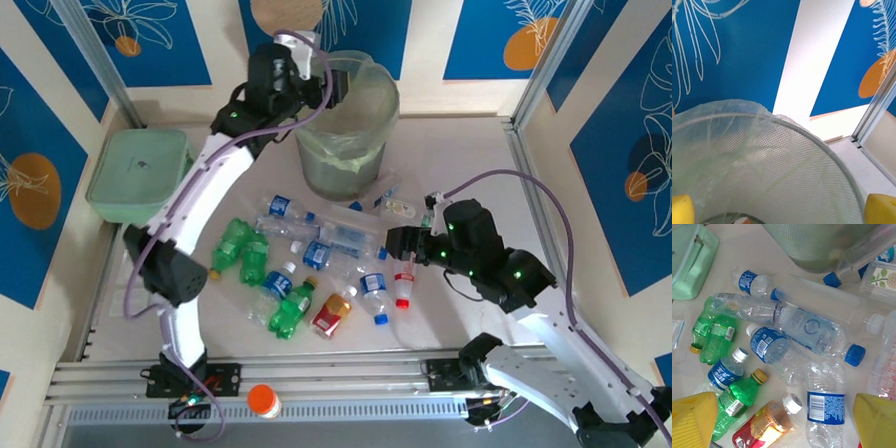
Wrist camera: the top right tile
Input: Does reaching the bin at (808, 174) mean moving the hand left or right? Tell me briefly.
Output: Right, as far as I can tell.
